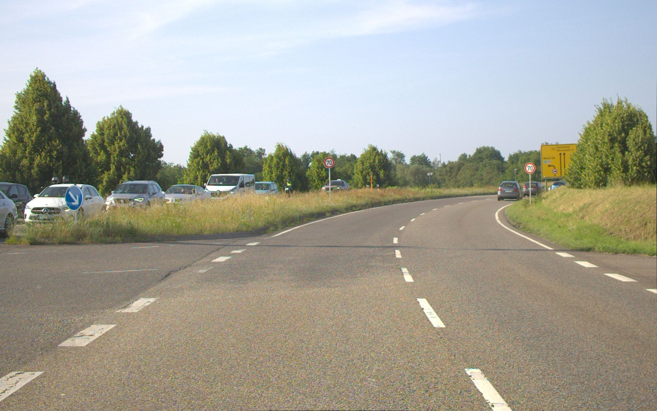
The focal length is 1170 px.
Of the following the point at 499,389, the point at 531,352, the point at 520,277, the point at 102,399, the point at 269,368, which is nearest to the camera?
the point at 102,399

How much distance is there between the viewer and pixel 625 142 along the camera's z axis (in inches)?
2407

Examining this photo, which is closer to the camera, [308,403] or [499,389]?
[308,403]

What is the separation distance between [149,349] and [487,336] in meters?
3.38

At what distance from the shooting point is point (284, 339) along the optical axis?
11420 millimetres

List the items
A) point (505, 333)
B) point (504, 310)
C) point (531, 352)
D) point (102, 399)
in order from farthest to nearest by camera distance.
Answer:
point (504, 310), point (505, 333), point (531, 352), point (102, 399)

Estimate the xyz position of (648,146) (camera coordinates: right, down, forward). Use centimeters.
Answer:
(1643, -277, 5970)

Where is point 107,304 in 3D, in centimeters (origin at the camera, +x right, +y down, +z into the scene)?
(-272, 127, 1460)

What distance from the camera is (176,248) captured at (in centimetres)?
2624

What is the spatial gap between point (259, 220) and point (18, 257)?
13137mm

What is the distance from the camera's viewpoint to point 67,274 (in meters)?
19.0

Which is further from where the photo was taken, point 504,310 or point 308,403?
point 504,310

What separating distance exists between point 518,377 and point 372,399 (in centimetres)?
147

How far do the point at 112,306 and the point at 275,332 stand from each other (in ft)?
10.4

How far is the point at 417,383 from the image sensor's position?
29.7ft

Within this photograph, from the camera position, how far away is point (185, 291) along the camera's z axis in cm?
1621

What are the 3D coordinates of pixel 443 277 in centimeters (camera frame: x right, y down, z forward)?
(194, 125, 1941)

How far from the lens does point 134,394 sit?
846cm

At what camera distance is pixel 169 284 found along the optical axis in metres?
17.5

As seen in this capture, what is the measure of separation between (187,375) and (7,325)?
3.77 meters

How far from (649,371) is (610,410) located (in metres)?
1.81

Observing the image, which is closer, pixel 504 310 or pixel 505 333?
pixel 505 333

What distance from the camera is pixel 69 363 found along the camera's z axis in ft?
32.2
